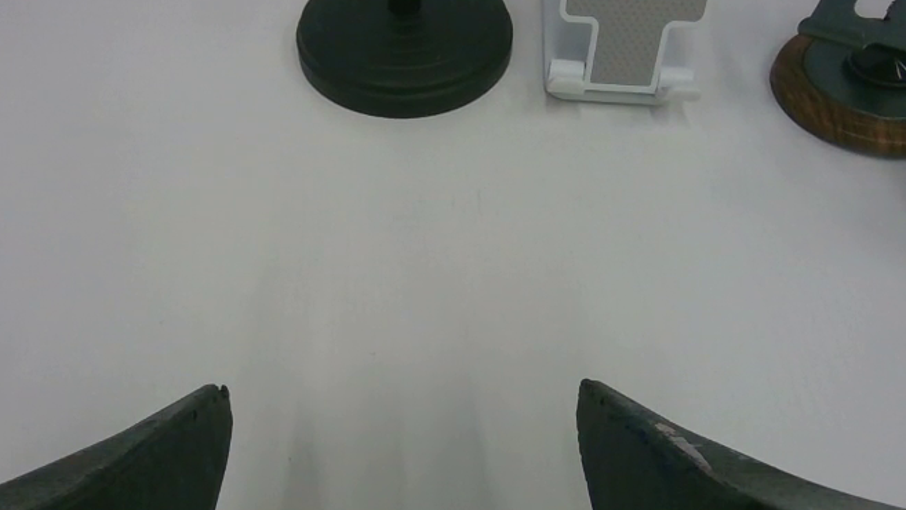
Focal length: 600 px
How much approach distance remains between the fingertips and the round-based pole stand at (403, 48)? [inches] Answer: Approx. 8.3 inches
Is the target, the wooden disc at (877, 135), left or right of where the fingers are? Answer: Right
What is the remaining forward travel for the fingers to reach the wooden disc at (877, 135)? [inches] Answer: Approx. 5.9 inches
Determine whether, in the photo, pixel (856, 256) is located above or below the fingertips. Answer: Above
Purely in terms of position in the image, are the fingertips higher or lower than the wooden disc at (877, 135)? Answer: Lower
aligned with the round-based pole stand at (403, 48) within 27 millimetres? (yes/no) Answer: Yes
